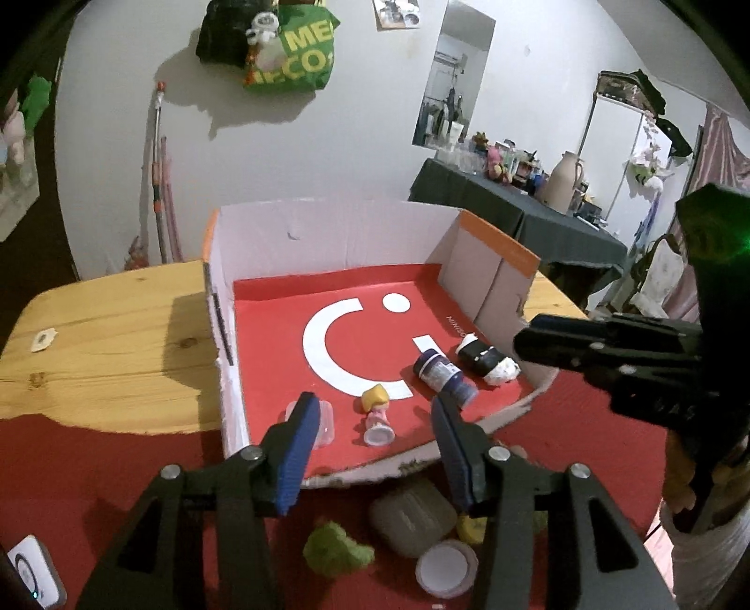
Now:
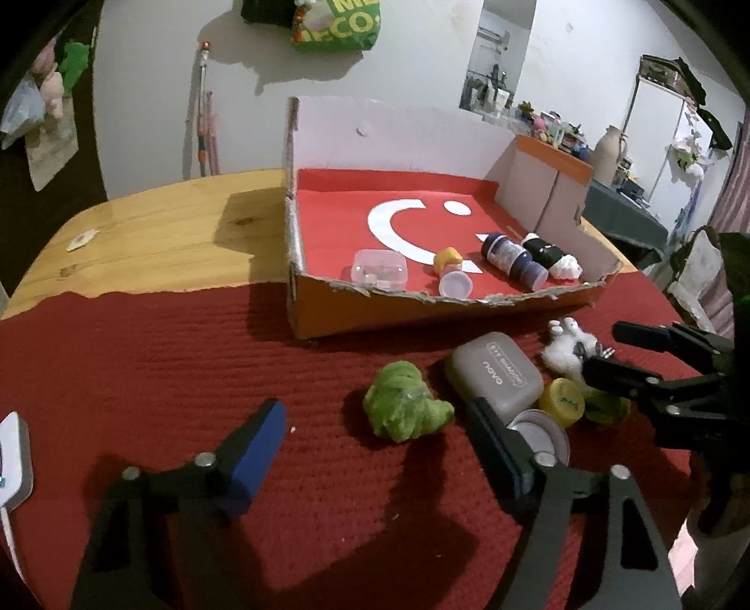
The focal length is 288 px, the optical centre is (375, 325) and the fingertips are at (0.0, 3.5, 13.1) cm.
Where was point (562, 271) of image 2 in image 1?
[497, 380]
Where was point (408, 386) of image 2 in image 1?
[333, 546]
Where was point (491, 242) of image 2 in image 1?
[423, 362]
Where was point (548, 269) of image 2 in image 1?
[481, 381]
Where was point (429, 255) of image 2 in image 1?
[360, 384]
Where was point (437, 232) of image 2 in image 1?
[371, 346]
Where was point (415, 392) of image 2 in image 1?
[338, 550]
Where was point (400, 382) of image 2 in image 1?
[327, 543]
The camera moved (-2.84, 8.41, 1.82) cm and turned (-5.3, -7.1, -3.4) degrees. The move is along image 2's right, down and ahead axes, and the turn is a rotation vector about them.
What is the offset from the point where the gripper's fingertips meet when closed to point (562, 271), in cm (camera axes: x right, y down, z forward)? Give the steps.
Match in image 1: (497, 380)
Lens distortion: too large to triangulate
Depth by eye ≈ 21.7 cm
Right of the camera ≈ 16.9 cm
Down from the camera ≈ -4.8 cm
From the fingertips = (right, down, depth) - fingertips = (16.9, -4.8, 21.7) - (0.0, 3.5, 13.1) = (16.9, -8.3, 8.6) cm
Between the fingers? no
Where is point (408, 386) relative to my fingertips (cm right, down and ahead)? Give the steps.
Match in image 1: (333, 546)
Lens distortion: too large to triangulate
Depth by eye ≈ 11.9 cm
Right of the camera = (x - centre x) * depth / focal length = (408 - 375) * 11.9 / 288 = 1.4 cm
Down from the camera = (y - centre y) * depth / focal length = (386 - 325) * 11.9 / 288 = 2.5 cm
From the fingertips = (right, down, depth) - fingertips = (1.4, 2.5, 11.9) - (0.0, 3.5, 13.1) = (1.4, -1.0, -1.2) cm
Between the fingers? maybe
